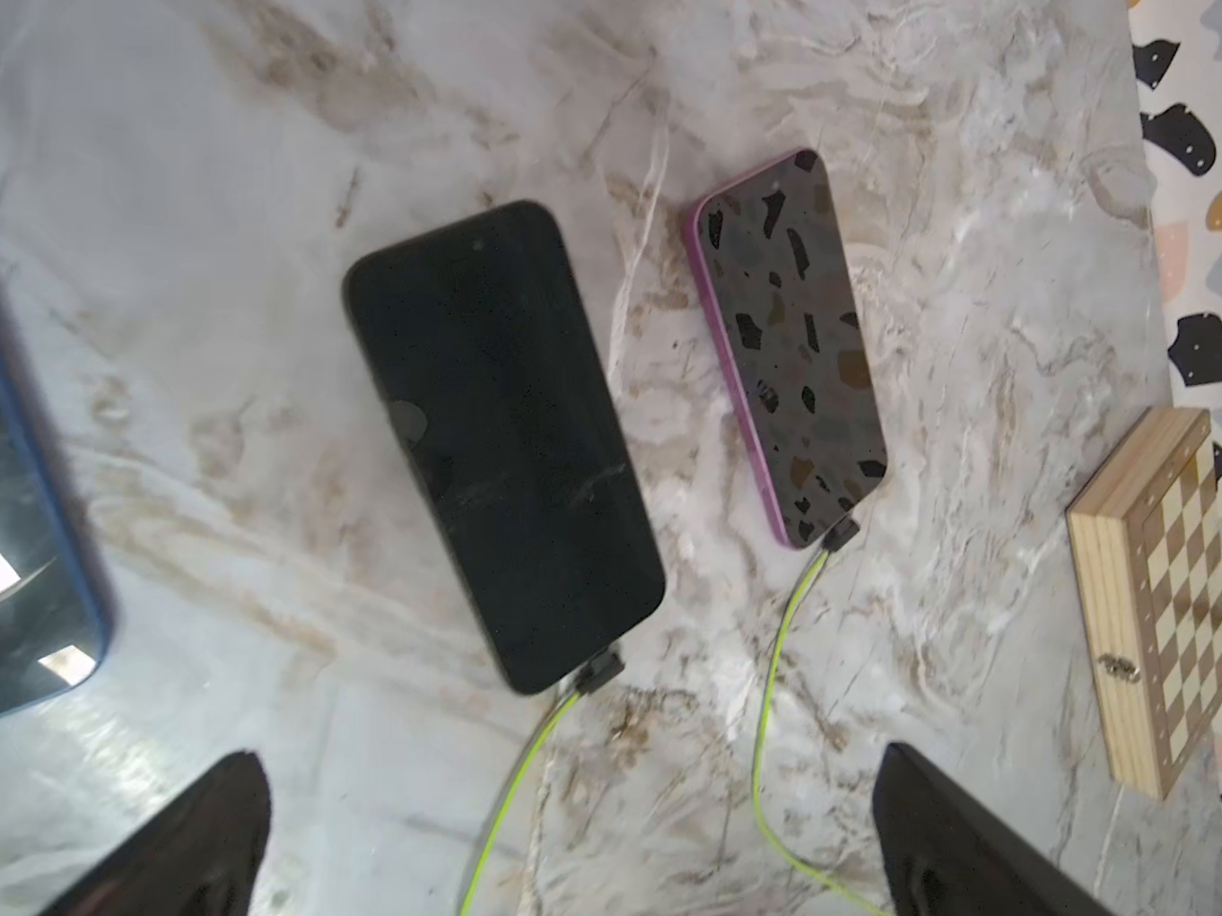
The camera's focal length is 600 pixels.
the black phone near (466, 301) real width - 7 centimeters.
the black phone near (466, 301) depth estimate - 18 centimeters.
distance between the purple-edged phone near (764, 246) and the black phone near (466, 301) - 12 centimeters.
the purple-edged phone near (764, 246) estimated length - 15 centimeters.
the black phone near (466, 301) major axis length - 15 centimeters.
